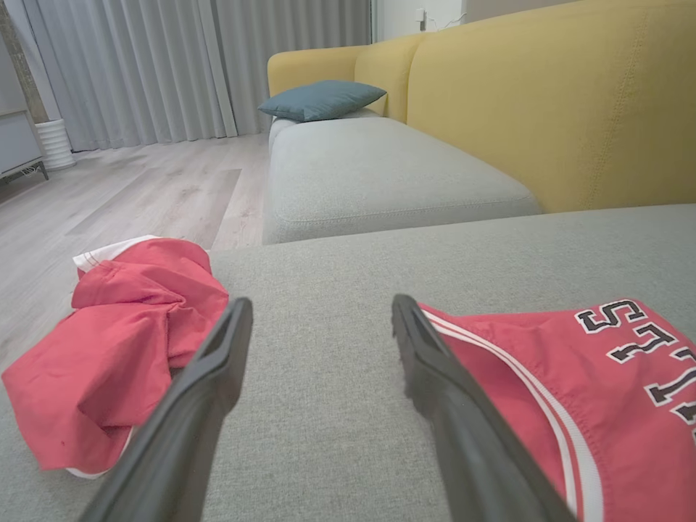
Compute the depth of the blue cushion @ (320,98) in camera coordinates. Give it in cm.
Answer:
It's about 168.3cm away.
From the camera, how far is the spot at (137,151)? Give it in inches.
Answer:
Depth: 124.9in.
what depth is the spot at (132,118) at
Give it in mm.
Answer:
It's about 3364mm away.
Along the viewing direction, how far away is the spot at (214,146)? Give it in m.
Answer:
It's roughly 3.160m from the lens.
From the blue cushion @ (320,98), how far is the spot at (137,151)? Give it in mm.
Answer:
Roughly 2376mm.
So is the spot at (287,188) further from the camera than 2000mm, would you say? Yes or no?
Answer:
No
